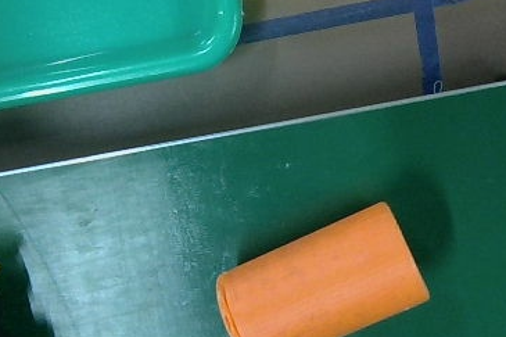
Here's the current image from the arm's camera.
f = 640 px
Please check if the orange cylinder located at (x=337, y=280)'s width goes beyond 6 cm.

no

